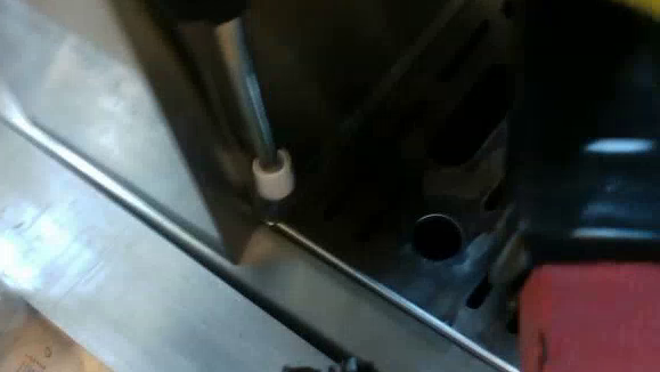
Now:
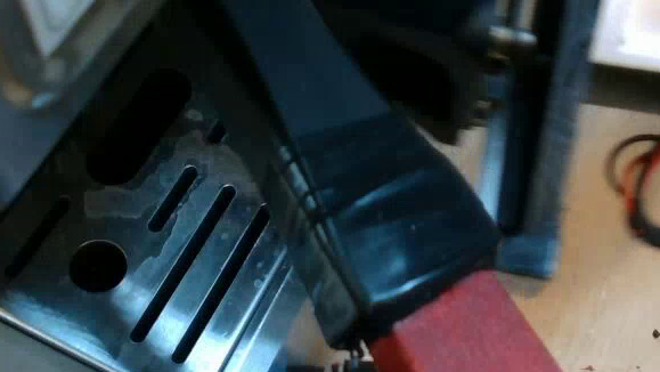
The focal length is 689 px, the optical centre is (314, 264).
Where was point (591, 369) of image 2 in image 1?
out of view
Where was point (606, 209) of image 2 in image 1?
out of view
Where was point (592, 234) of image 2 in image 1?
out of view
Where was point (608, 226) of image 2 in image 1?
out of view
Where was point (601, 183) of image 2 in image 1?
out of view
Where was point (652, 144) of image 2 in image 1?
out of view
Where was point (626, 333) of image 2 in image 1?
out of view
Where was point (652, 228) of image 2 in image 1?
out of view
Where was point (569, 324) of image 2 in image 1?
out of view
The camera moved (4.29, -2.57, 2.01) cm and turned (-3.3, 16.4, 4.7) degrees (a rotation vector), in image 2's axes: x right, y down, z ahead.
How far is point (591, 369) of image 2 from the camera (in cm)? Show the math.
Same point in image 1: out of view, so can't triangulate
Depth ≈ 30.6 cm
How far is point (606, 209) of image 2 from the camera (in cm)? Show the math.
Same point in image 1: out of view, so can't triangulate
Depth ≈ 33.9 cm
